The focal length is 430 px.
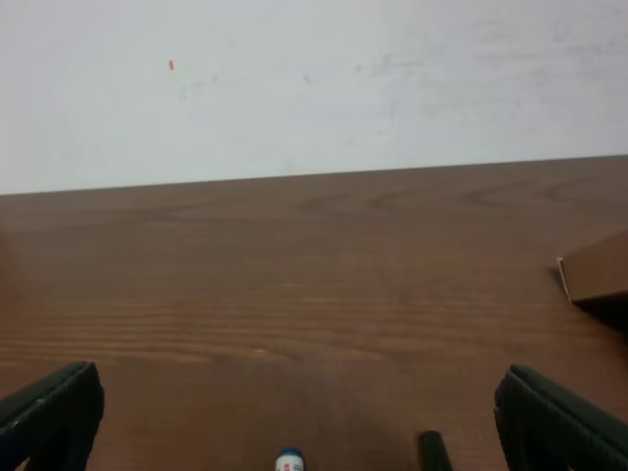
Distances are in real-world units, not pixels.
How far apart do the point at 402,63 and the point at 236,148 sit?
0.25 m

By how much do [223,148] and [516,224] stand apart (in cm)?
39.3

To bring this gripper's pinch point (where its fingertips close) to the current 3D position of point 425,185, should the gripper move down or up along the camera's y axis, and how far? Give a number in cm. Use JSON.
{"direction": "up", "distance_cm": 10.0}

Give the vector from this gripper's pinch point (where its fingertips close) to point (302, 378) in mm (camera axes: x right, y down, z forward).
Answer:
(-3, 70, 212)

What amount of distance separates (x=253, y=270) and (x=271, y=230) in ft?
0.26

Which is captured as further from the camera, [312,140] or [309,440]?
[312,140]

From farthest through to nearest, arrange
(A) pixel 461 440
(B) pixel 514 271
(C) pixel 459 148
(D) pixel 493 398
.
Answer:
(C) pixel 459 148, (B) pixel 514 271, (D) pixel 493 398, (A) pixel 461 440

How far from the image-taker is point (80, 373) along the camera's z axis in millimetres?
87

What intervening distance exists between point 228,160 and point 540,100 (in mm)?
426

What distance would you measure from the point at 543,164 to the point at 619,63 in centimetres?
14.1

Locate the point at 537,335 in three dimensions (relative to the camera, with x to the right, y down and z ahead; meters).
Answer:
(0.168, 0.076, 0.327)

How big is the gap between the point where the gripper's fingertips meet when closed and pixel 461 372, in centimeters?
24.2

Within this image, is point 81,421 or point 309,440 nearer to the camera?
point 81,421

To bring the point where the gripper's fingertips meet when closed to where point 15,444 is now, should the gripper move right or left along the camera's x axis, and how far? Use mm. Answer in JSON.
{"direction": "left", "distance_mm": 44}

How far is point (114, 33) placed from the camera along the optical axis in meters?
0.53

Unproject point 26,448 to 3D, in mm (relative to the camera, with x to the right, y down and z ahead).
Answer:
(-49, 36, 69)

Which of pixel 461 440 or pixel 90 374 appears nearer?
pixel 90 374

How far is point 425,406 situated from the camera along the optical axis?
281mm

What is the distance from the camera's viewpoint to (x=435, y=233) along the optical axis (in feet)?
1.51

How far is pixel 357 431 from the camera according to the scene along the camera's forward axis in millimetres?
268

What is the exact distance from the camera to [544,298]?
0.36 m

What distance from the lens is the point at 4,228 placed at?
0.56 meters

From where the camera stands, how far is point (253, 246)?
470 millimetres

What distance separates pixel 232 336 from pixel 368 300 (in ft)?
0.40

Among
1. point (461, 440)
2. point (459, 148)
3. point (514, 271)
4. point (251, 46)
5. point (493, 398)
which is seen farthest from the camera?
point (459, 148)

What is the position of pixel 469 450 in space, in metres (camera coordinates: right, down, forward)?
(0.091, 0.127, 0.253)

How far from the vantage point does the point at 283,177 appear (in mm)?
625
